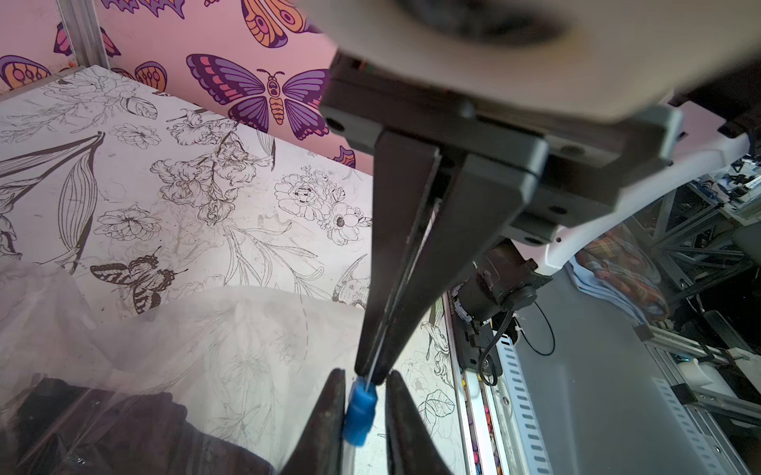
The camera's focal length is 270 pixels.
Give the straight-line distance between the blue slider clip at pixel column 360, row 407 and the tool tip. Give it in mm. 9
